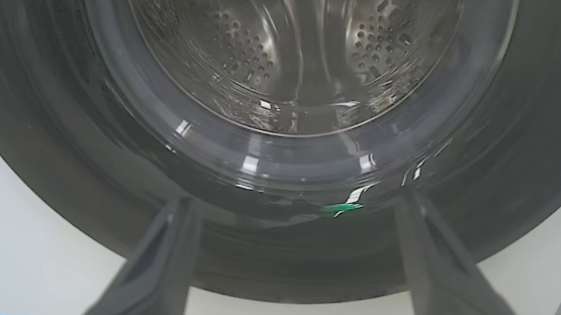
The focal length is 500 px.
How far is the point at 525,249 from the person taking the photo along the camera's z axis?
0.46 m

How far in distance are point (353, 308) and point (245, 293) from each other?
4.89 inches

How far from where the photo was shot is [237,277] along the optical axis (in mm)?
431

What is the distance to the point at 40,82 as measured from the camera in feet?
1.18

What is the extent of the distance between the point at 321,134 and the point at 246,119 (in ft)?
0.22

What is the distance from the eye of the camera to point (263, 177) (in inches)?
17.04

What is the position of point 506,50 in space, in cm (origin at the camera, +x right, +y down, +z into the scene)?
(15.5, -7.3, 33.2)

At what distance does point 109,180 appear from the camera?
39.7 centimetres

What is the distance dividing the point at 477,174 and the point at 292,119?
15.7cm

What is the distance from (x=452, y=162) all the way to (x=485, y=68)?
75 mm

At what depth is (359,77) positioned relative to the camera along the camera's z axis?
16.02 inches

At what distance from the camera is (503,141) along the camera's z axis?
35.9 cm

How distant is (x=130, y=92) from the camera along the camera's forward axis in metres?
0.39

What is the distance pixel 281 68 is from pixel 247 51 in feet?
0.10

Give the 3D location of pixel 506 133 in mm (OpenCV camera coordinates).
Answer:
(164, -17, 355)

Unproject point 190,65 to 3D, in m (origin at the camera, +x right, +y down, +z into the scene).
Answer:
(-0.072, -0.074, 0.401)

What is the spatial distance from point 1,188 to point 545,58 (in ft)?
1.41

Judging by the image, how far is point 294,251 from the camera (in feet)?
1.38
